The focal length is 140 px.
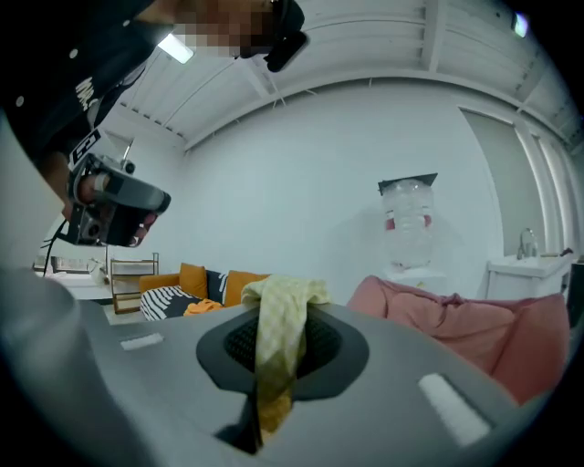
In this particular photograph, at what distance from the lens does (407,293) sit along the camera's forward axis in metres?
0.338

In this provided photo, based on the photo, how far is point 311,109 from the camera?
3.873 feet

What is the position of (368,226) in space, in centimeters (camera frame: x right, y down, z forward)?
(52.8, -3.3, 88.0)

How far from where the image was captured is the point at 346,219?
3.107 ft

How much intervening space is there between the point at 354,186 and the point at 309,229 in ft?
1.538

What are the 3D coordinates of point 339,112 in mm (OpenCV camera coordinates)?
(466, -1151, 1049)

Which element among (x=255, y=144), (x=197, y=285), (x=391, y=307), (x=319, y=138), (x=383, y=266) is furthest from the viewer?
(x=255, y=144)

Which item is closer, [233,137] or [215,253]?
[215,253]

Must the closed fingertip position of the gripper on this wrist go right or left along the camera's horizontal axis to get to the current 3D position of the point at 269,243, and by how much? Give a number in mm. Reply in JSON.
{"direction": "left", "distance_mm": 184}

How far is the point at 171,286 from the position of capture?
1305 mm

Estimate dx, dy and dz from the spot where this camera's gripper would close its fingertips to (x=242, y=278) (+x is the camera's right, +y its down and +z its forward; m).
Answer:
(-0.394, 0.331, 0.945)

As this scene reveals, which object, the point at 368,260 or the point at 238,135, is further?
the point at 238,135

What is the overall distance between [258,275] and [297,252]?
0.352 m

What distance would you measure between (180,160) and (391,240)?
10.745ft

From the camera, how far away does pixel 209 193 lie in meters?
1.664

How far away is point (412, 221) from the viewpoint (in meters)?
0.521

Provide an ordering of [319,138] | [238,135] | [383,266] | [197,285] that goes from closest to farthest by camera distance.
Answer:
[383,266] < [319,138] < [197,285] < [238,135]

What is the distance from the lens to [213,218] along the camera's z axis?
1.549 meters

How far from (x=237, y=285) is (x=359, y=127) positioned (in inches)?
67.06

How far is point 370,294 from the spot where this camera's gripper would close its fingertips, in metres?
0.450

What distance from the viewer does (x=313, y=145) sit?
44.16 inches

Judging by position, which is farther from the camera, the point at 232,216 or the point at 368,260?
the point at 232,216

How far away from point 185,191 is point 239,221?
160.1 centimetres

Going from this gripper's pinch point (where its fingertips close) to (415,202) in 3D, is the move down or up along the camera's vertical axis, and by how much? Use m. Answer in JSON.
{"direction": "up", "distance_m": 0.193}

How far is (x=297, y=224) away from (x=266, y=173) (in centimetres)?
62.7

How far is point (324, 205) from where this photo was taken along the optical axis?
3.362 feet

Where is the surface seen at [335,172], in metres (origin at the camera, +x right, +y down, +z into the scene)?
(0.345, -0.465, 1.017)
